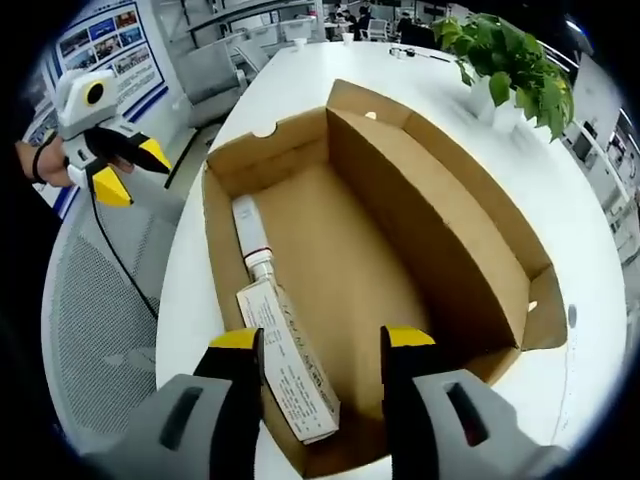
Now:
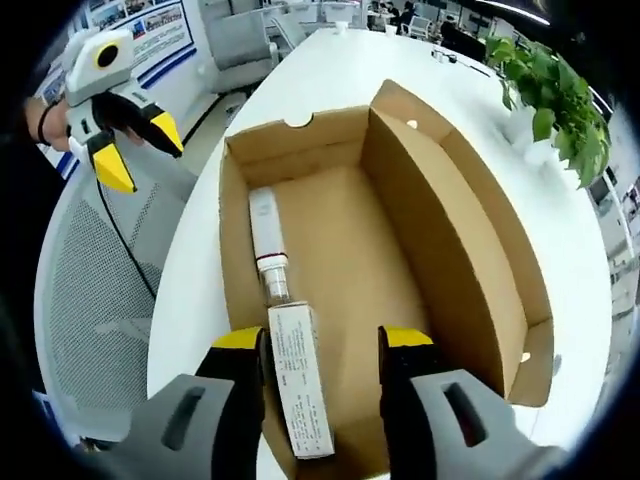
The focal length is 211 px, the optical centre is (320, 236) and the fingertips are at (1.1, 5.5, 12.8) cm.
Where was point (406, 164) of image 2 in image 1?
[370, 153]
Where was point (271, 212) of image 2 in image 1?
[253, 215]
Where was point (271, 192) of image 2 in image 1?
[251, 198]
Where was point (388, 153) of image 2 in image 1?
[352, 146]
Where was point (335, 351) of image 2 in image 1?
[328, 335]
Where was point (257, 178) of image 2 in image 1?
[237, 189]
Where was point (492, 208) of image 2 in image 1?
[467, 179]
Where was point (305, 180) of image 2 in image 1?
[281, 184]
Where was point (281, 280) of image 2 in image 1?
[269, 272]
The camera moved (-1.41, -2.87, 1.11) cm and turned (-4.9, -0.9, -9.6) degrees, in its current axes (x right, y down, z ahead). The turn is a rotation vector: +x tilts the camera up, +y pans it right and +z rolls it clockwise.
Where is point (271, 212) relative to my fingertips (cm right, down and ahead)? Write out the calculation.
In image 1: (253, 215)
Lens distortion: small
Without the rotation = (253, 215) rotated by (4.9, 0.9, 9.6) degrees = (262, 186)
Disparity in y = 186 - 212 = -26 px
Pixels from centre = 186 - 236 = -50 px
Depth = (focal length * move down - pixels from centre * move ahead) / disparity = (211 * (-2.87) - (-50) * 1.11) / (-26) = (-605.57 - (-55.5)) / (-26) = -550.07 / (-26) = 21.2 cm
Right of the camera ~ -5.1 cm
Down from the camera ~ -2.5 cm
Offset = (right, down, depth) - fingertips = (-5.1, -2.5, 21.2) - (1.1, 5.5, 12.8) = (-6.2, -8.0, 8.4) cm
Between the fingers? no
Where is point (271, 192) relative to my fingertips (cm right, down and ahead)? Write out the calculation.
In image 1: (251, 198)
Lens distortion: small
Without the rotation = (251, 198) rotated by (4.9, 0.9, 9.6) degrees = (262, 168)
Disparity in y = 168 - 192 = -24 px
Pixels from centre = 168 - 236 = -68 px
Depth = (focal length * move down - pixels from centre * move ahead) / disparity = (211 * (-2.87) - (-68) * 1.11) / (-24) = (-605.57 - (-75.48)) / (-24) = -530.09 / (-24) = 22.1 cm
Right of the camera ~ -5.4 cm
Down from the camera ~ -4.8 cm
Offset = (right, down, depth) - fingertips = (-5.4, -4.8, 22.1) - (1.1, 5.5, 12.8) = (-6.5, -10.3, 9.3) cm
Between the fingers? no
